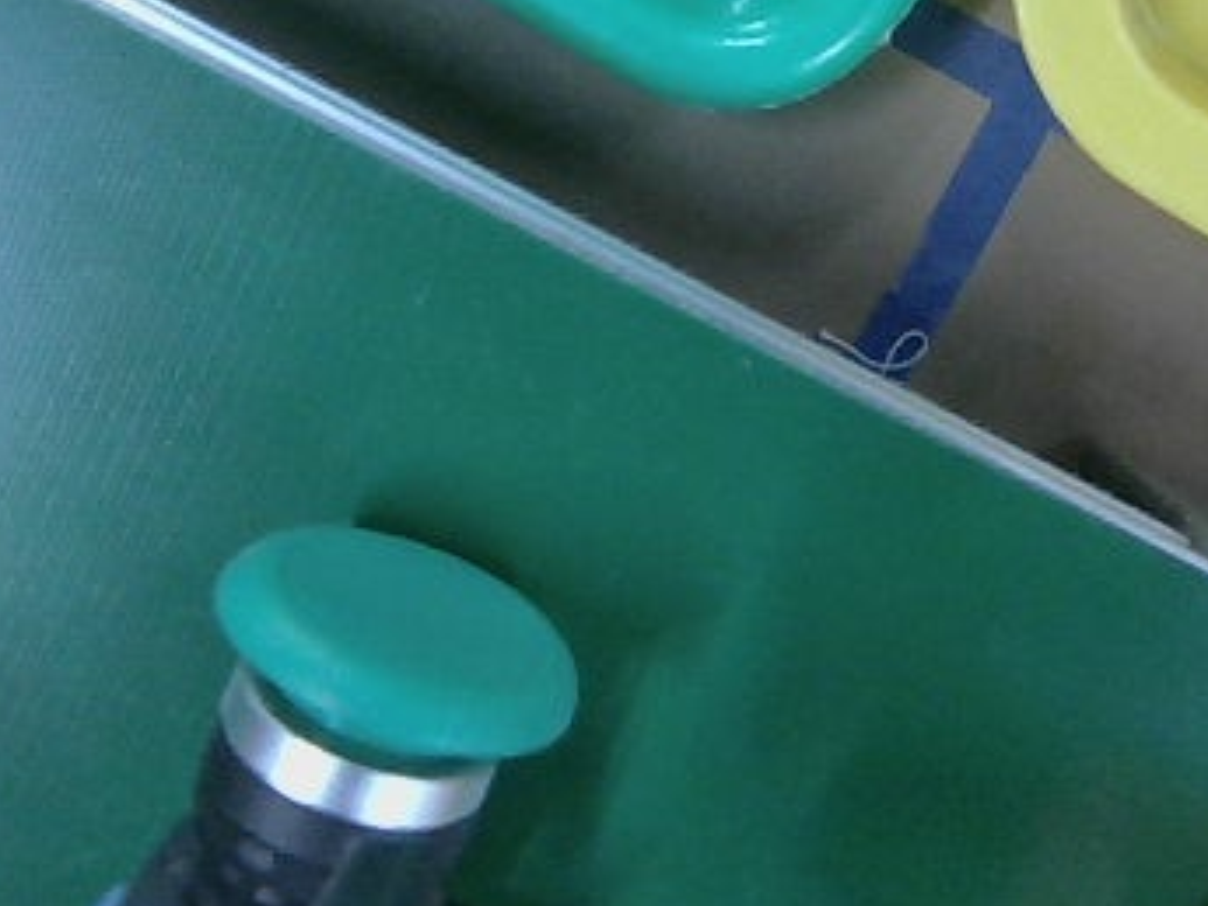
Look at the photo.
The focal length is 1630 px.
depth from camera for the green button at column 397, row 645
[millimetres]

~168 millimetres

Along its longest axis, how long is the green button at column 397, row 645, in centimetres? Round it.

~4 centimetres

